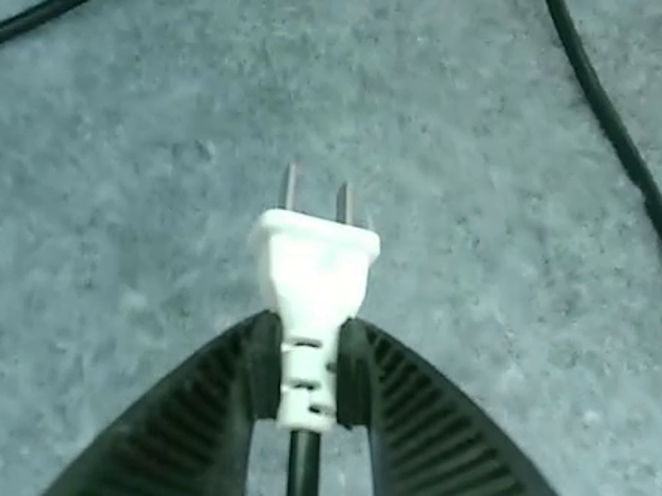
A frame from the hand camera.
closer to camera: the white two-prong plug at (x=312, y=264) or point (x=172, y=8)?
The white two-prong plug at (x=312, y=264) is closer.
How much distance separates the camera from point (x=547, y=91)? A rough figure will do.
Depth: 20 centimeters.
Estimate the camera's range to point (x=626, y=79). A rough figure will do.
I'd say 20 centimeters.
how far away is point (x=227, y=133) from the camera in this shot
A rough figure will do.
Close to 19 centimeters.
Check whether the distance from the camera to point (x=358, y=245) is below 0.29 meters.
Yep.
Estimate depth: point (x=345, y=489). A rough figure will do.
Maybe 19 centimeters.
